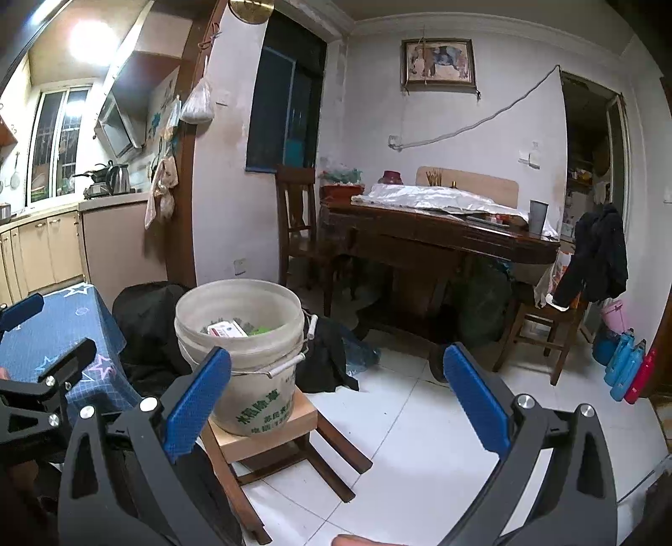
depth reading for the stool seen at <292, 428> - 51 cm.
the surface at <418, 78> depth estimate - 148 cm.
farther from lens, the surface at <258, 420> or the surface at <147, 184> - The surface at <147, 184>.
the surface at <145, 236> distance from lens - 113 cm.
